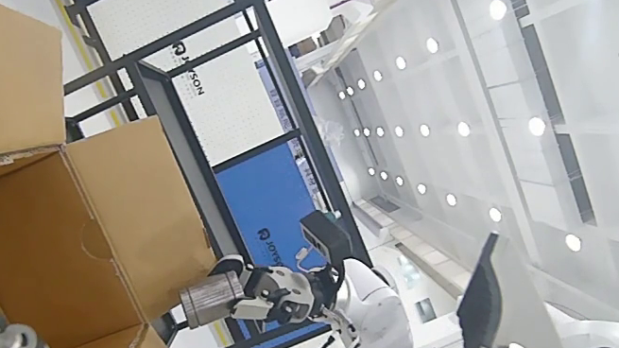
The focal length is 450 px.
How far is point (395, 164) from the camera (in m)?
6.576
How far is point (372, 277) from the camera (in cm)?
66.1
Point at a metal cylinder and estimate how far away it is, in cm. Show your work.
Pixel: (211, 299)
Endpoints: (182, 308), (241, 289)
Span in pixels = sqrt((241 - 182)^2 + (308 - 289)^2) = 62 px
True span: about 7.3 cm
Distance from the camera = focal length * true span / span in pixels = 450 * 7.3 / 62 = 53.0 cm
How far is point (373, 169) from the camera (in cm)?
658.2
